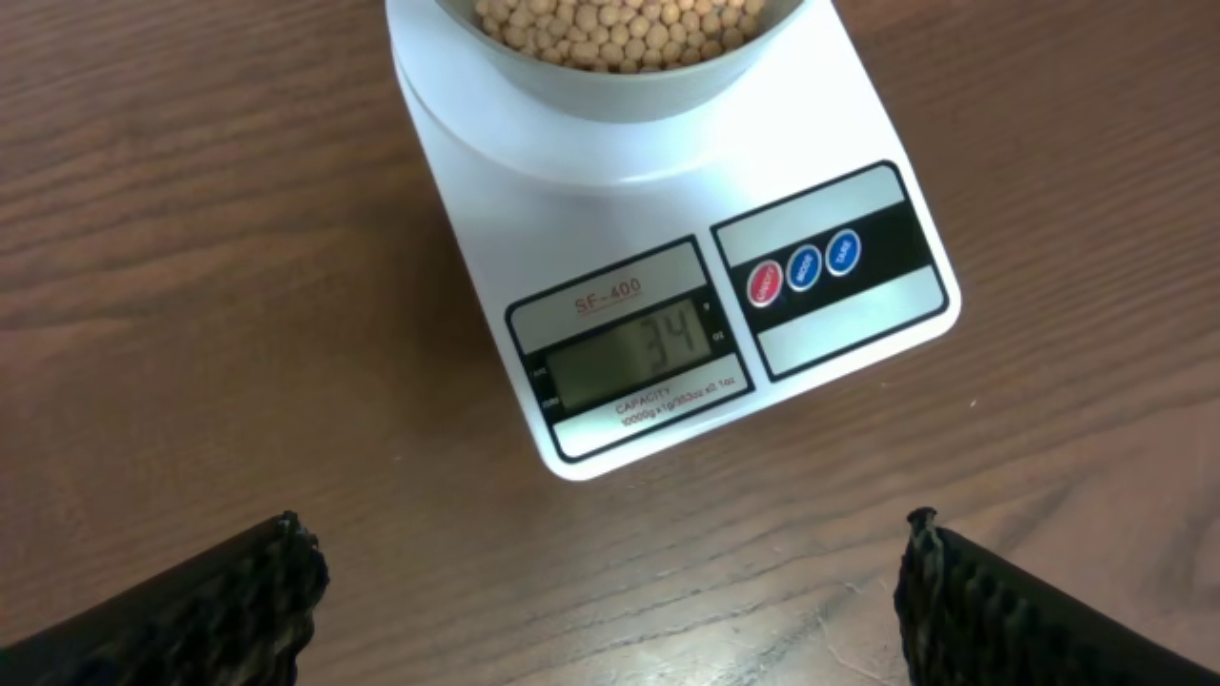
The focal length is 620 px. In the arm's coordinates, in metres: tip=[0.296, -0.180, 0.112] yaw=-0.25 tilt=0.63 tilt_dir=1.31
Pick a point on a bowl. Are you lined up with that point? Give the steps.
Bowl: pixel (624, 98)
Where the gripper would land if lowered straight down: (607, 504)
Error right in the image ~ 0.003 m
Error up in the image ~ 0.113 m
Image right, in the arm's axes = (cos(yaw), sin(yaw)) = (cos(-0.25), sin(-0.25)) = (0.969, -0.247)
Image up, in the arm's axes = (-sin(yaw), cos(yaw)) = (0.247, 0.969)
Move = error right * image right + error up * image up = 0.003 * (0.969, -0.247) + 0.113 * (0.247, 0.969) = (0.031, 0.109) m
Target = tip + move = (0.296, -0.180) + (0.031, 0.109) = (0.327, -0.071) m
Length of the move = sqrt(0.031**2 + 0.109**2) = 0.113 m
Lined up (within 0.02 m)? 0.113 >= 0.02, so no
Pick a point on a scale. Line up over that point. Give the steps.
Scale: pixel (706, 256)
Where the gripper would land if lowered straight down: (607, 504)
Error right in the image ~ 0.032 m
Error up in the image ~ 0.082 m
Image right, in the arm's axes = (cos(yaw), sin(yaw)) = (cos(-0.25), sin(-0.25)) = (0.969, -0.247)
Image up, in the arm's axes = (-sin(yaw), cos(yaw)) = (0.247, 0.969)
Move = error right * image right + error up * image up = 0.032 * (0.969, -0.247) + 0.082 * (0.247, 0.969) = (0.051, 0.072) m
Target = tip + move = (0.296, -0.180) + (0.051, 0.072) = (0.347, -0.108) m
Length of the move = sqrt(0.051**2 + 0.072**2) = 0.088 m
Lined up to begin with (within 0.02 m)? 0.088 >= 0.02, so no
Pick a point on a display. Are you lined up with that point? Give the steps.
Display: pixel (654, 343)
Where the gripper would land if lowered straight down: (607, 504)
Error right in the image ~ 0.014 m
Error up in the image ~ 0.053 m
Image right, in the arm's axes = (cos(yaw), sin(yaw)) = (cos(-0.25), sin(-0.25)) = (0.969, -0.247)
Image up, in the arm's axes = (-sin(yaw), cos(yaw)) = (0.247, 0.969)
Move = error right * image right + error up * image up = 0.014 * (0.969, -0.247) + 0.053 * (0.247, 0.969) = (0.027, 0.048) m
Target = tip + move = (0.296, -0.180) + (0.027, 0.048) = (0.323, -0.132) m
Length of the move = sqrt(0.027**2 + 0.048**2) = 0.055 m
Lined up (within 0.02 m)? 0.055 >= 0.02, so no
